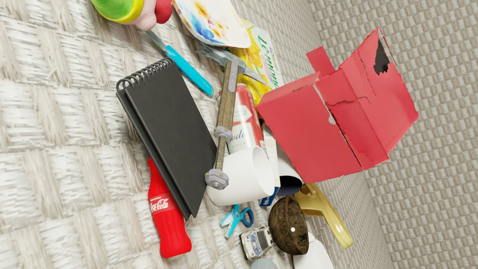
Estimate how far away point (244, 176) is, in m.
0.62
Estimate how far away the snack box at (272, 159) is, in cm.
82.2
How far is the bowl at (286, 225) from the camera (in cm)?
82.9
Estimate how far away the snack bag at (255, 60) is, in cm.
88.6
